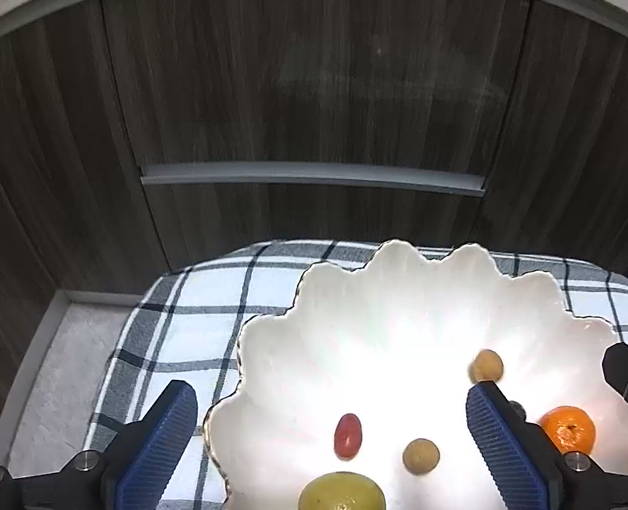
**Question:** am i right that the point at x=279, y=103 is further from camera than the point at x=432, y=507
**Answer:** yes

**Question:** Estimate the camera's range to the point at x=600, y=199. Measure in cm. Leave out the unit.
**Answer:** 54.9

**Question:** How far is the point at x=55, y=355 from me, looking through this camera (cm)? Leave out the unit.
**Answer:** 79.6

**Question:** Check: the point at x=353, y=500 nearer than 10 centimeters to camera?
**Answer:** no

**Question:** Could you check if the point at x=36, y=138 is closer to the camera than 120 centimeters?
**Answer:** yes

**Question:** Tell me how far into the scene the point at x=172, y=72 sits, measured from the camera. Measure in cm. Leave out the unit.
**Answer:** 46.9

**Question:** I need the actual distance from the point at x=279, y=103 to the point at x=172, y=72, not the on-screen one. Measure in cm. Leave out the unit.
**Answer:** 16.6

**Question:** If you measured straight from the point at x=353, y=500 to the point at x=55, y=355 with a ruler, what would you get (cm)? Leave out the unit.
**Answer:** 96.8

